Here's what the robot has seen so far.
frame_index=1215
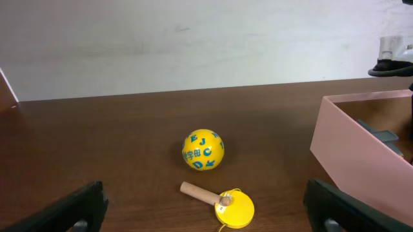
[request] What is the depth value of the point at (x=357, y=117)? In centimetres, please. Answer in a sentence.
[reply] The estimated depth of the point at (x=357, y=117) from the camera is 33.2 cm.
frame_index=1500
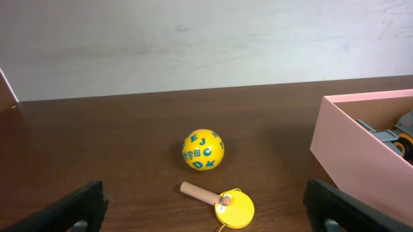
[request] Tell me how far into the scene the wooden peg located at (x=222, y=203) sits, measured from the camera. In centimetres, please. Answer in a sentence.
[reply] The wooden peg located at (x=222, y=203) appears at a camera distance of 26.6 cm.
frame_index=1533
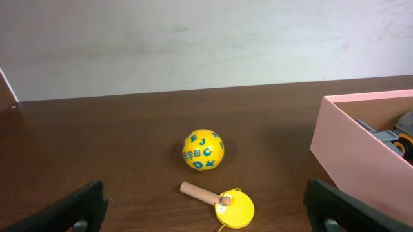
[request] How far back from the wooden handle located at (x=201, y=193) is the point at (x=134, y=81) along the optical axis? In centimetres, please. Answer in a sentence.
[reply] The range offset of the point at (x=134, y=81) beyond the wooden handle located at (x=201, y=193) is 33.1 cm.
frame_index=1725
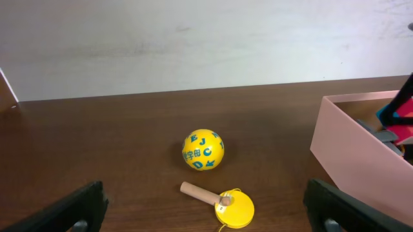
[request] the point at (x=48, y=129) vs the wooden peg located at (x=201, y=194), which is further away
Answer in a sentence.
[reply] Between the point at (x=48, y=129) and the wooden peg located at (x=201, y=194), the one lying at greater depth is the point at (x=48, y=129).
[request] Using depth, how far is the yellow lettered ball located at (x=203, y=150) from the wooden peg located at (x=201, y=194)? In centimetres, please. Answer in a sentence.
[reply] A string stretched from the yellow lettered ball located at (x=203, y=150) to the wooden peg located at (x=201, y=194) would measure 6.0 cm.
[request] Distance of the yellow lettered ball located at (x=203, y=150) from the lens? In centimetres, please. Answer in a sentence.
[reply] In camera coordinates, the yellow lettered ball located at (x=203, y=150) has a depth of 30.2 cm.
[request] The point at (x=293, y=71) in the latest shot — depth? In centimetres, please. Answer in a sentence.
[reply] In camera coordinates, the point at (x=293, y=71) in the latest shot has a depth of 61.9 cm.
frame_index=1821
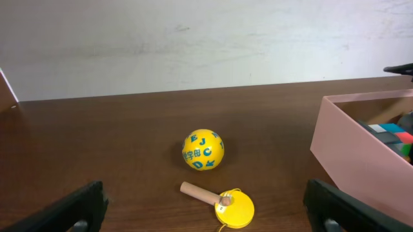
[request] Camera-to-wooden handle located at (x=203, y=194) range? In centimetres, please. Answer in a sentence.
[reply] The estimated depth of the wooden handle located at (x=203, y=194) from the camera is 28.1 cm.
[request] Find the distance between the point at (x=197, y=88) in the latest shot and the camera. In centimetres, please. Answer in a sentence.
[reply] In camera coordinates, the point at (x=197, y=88) in the latest shot has a depth of 63.2 cm.
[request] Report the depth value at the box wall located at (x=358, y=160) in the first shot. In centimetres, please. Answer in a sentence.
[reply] As far as I can tell, the box wall located at (x=358, y=160) in the first shot is 24.8 cm from the camera.
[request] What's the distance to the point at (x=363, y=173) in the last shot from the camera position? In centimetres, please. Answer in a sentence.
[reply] The point at (x=363, y=173) in the last shot is at a depth of 24.2 cm.
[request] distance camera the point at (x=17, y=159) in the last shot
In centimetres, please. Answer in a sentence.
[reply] The range from the camera to the point at (x=17, y=159) in the last shot is 38.7 cm.
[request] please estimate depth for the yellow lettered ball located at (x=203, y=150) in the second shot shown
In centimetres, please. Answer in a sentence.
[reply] The estimated depth of the yellow lettered ball located at (x=203, y=150) in the second shot shown from the camera is 30.1 cm.
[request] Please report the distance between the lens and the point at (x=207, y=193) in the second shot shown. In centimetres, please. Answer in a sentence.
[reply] The distance between the lens and the point at (x=207, y=193) in the second shot shown is 28.1 cm.
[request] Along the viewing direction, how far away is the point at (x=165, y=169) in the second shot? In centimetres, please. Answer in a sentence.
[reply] The image puts the point at (x=165, y=169) in the second shot at a depth of 34.4 cm.
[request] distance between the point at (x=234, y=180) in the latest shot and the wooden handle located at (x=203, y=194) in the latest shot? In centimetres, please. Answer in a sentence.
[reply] The vector from the point at (x=234, y=180) in the latest shot to the wooden handle located at (x=203, y=194) in the latest shot has a length of 6.0 cm.
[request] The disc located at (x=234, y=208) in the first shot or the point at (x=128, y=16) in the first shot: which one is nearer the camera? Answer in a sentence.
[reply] Of the point at (x=128, y=16) in the first shot and the disc located at (x=234, y=208) in the first shot, the one nearer the lens is the disc located at (x=234, y=208) in the first shot.
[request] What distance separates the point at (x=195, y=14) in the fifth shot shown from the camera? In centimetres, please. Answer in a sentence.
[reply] Looking through the camera, the point at (x=195, y=14) in the fifth shot shown is about 53.1 cm away.
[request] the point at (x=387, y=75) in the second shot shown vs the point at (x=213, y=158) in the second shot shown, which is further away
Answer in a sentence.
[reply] Of the point at (x=387, y=75) in the second shot shown and the point at (x=213, y=158) in the second shot shown, the one sitting further away is the point at (x=387, y=75) in the second shot shown.
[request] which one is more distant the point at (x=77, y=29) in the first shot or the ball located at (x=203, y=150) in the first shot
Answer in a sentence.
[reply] Of the point at (x=77, y=29) in the first shot and the ball located at (x=203, y=150) in the first shot, the camera is farther from the point at (x=77, y=29) in the first shot.
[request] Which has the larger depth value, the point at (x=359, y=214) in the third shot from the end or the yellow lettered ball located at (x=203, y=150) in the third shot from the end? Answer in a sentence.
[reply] Of the point at (x=359, y=214) in the third shot from the end and the yellow lettered ball located at (x=203, y=150) in the third shot from the end, the one with the larger depth is the yellow lettered ball located at (x=203, y=150) in the third shot from the end.
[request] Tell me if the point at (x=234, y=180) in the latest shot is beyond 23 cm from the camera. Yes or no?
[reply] Yes
